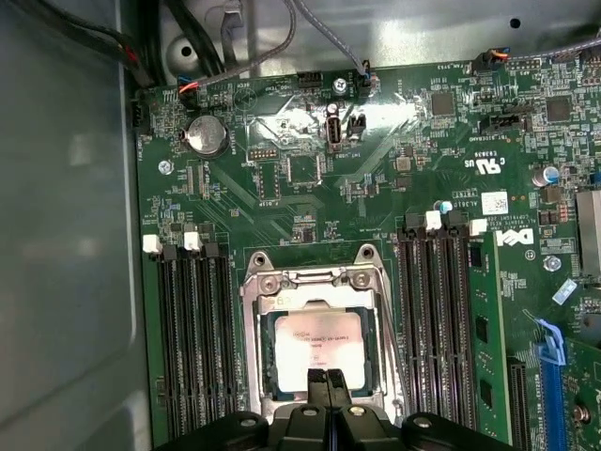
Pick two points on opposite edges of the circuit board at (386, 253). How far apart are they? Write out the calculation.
Actual size ≈ 21.6 cm
Endpoints: (147, 253), (578, 253)
Size in pixels = 578 - 147 = 431 px
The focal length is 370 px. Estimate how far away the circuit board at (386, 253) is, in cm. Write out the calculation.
Depth = focal length × actual size / size in pixels = 370 × 21.6 / 431 = 18.5 cm
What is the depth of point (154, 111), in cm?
19.7
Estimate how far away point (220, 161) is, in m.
0.195
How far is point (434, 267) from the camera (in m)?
0.185
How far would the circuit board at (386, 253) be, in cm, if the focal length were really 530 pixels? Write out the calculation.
Depth = focal length × actual size / size in pixels = 530 × 21.6 / 431 = 26.6 cm
